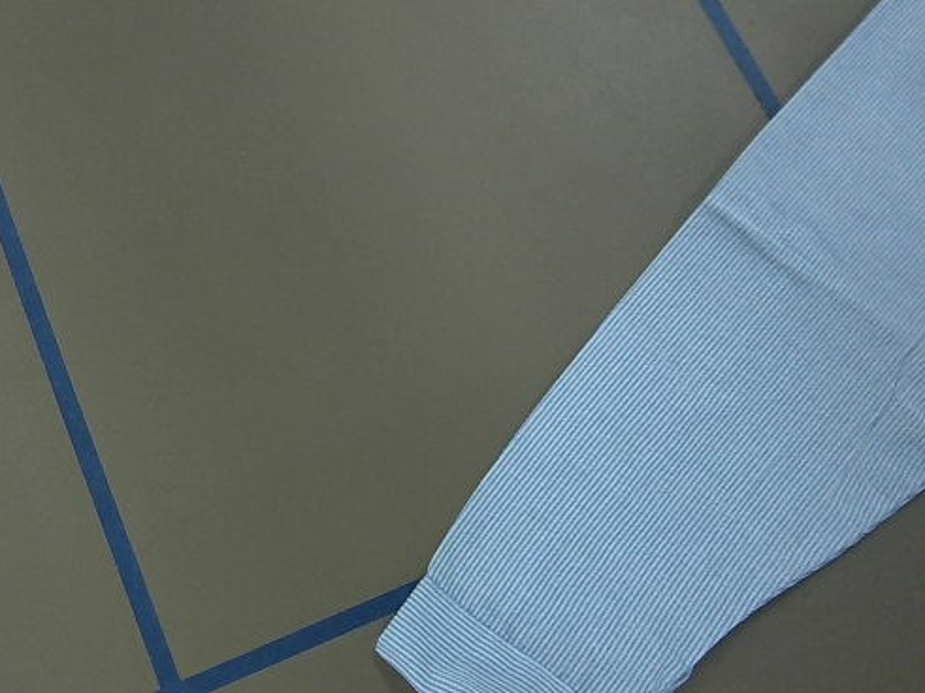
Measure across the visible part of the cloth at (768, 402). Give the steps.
Real size ≈ 16.3 cm
Edges: (632, 290), (896, 508)
Size in pixels = sqrt((896 - 632)^2 + (508 - 290)^2) = 342 px
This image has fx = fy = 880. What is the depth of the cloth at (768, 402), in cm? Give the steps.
Depth = focal length * real size / size in pixels = 880 * 16.3 / 342 = 41.9 cm
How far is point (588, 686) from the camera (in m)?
0.396
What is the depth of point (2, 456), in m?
0.435
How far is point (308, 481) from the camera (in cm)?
42.9
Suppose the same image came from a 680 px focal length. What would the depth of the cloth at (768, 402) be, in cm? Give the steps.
Depth = focal length * real size / size in pixels = 680 * 16.3 / 342 = 32.4 cm
